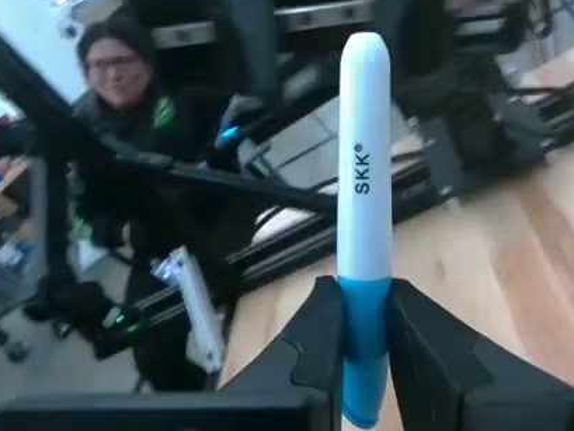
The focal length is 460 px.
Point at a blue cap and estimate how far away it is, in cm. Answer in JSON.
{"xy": [364, 329], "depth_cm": 9.6}
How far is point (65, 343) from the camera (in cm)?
302.3
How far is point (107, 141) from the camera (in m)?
0.477
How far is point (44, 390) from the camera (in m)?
2.690
